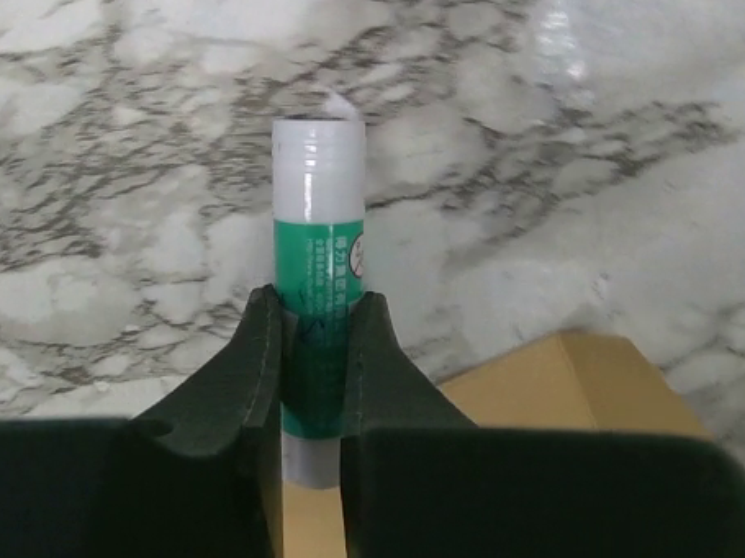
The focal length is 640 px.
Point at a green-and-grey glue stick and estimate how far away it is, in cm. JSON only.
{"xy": [320, 154], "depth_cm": 13.0}
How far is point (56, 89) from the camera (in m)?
0.15
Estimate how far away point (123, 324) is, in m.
0.16
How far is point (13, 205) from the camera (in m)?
0.15
